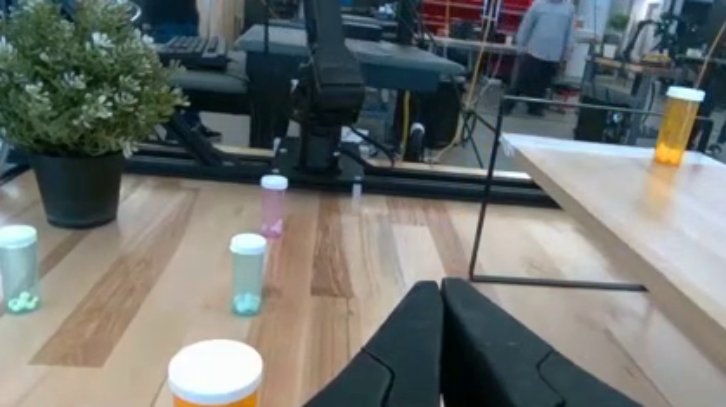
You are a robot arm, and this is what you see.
> How far is the orange bottle at pixel 680,123 beyond where the jaws currently end, along the gripper axis?
1. 8 inches
2. 14 inches
2. 14 inches
> To get my fingers lined up with the orange bottle at pixel 680,123, which way and how far do I move sideways?
1. 9 inches to the right
2. 9 inches to the left
1. 9 inches to the right
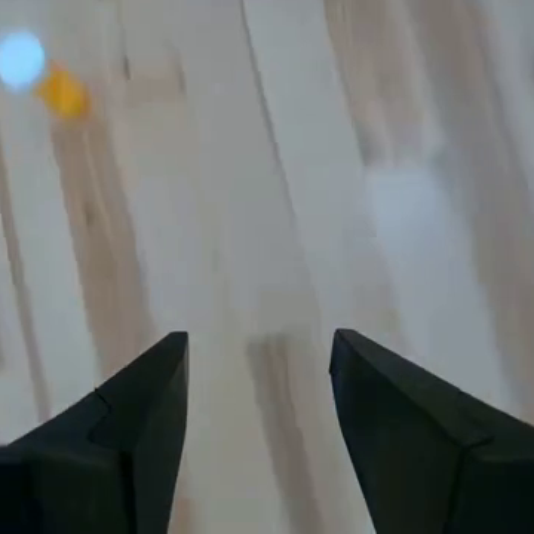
> How far is the larger orange bottle at pixel 40,74 beyond where the jaws currently end, along the gripper axis?
1. 6 inches
2. 14 inches
3. 9 inches
1. 6 inches
> To get my fingers lined up with the larger orange bottle at pixel 40,74, which way and how far do I move sideways?
1. 4 inches to the right
2. 4 inches to the left
2. 4 inches to the left
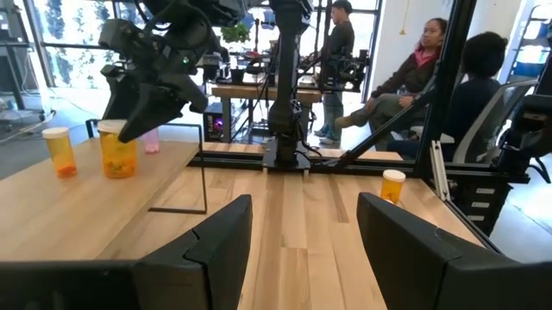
> How far is the large orange bottle at pixel 117,152 beyond where the jaws currently end, along the gripper axis?
1. 29 inches
2. 52 inches
3. 9 inches
4. 17 inches
3. 9 inches
> To get my fingers lined up with the large orange bottle at pixel 117,152, which way and how far do I move sideways?
1. 9 inches to the left
2. 9 inches to the right
1. 9 inches to the left
